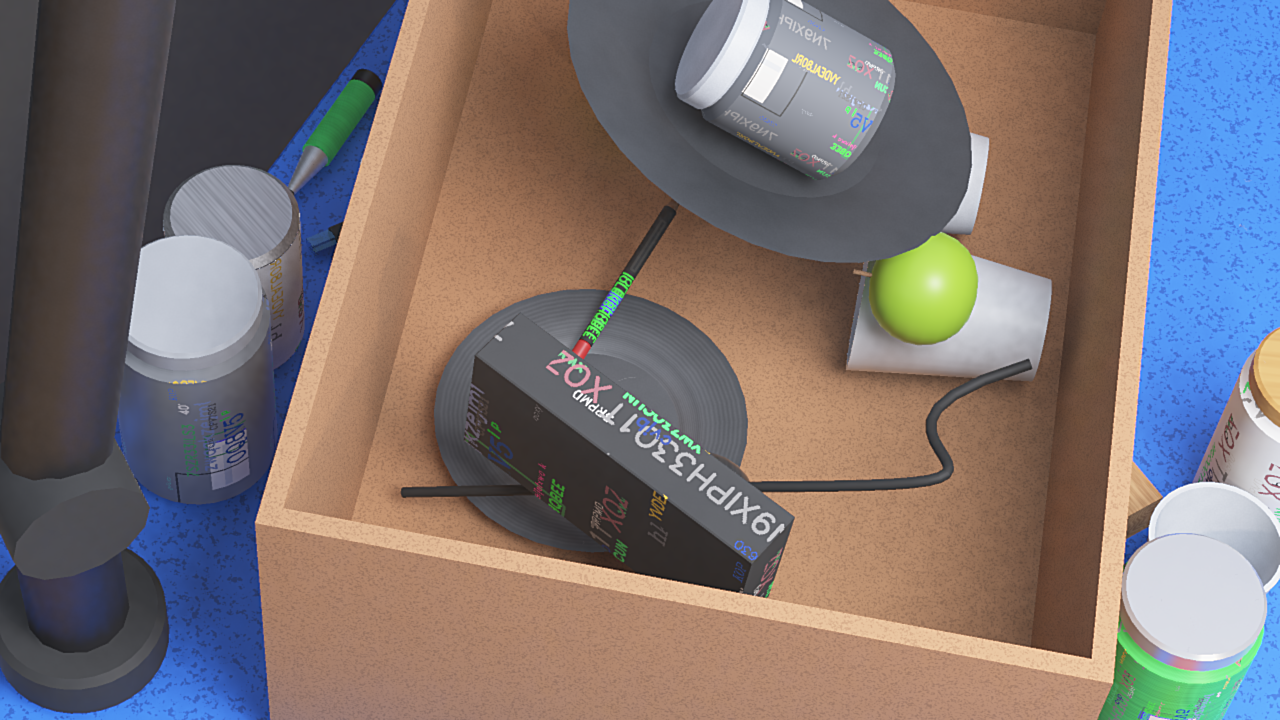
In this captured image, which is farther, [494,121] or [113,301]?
[494,121]

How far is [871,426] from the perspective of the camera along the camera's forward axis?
1.630 m

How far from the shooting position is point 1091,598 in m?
1.344

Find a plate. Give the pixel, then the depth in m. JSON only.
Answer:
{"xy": [751, 181], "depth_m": 1.526}

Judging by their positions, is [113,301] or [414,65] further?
[414,65]

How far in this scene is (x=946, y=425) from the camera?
1634 millimetres

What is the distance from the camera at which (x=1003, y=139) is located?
69.19 inches

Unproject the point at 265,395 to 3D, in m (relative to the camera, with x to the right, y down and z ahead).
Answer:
(-0.201, 0.019, 1.526)

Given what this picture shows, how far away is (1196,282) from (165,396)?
2.060 feet

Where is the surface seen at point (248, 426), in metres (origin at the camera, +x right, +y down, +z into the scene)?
(-0.210, 0.036, 1.526)

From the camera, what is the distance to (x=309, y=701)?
1451 millimetres

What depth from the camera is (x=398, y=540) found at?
1.314 meters

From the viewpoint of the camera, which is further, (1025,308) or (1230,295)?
(1230,295)

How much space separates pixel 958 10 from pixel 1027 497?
0.364 metres

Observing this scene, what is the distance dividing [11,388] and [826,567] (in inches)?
19.08

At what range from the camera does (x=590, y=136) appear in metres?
1.735

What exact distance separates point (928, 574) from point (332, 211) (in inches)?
16.41

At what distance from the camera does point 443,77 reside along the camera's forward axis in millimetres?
1617
